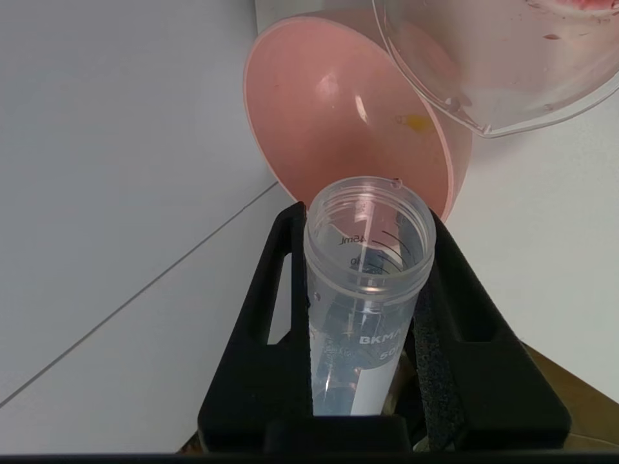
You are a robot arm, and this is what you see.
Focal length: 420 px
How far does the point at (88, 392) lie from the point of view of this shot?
40.3 centimeters
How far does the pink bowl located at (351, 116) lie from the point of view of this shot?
30.3 centimeters
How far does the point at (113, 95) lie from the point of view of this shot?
26.7 centimeters
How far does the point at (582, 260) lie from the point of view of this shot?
27.0 centimeters
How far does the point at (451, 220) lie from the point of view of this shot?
33.2 centimeters
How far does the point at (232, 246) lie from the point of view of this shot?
47.5 centimeters
